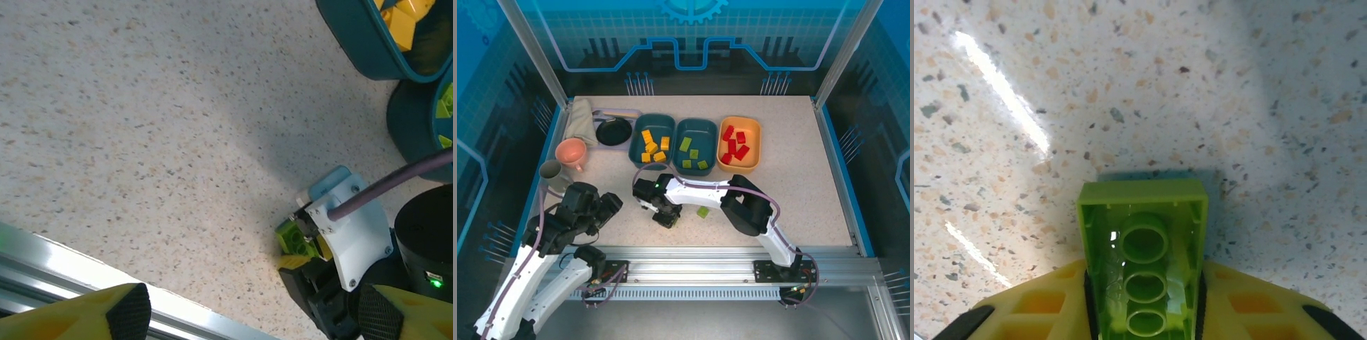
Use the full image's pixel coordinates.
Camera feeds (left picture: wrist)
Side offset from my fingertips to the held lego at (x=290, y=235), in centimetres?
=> About 3.5 cm to the right.
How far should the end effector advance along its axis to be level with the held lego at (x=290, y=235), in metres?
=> 0.178 m.
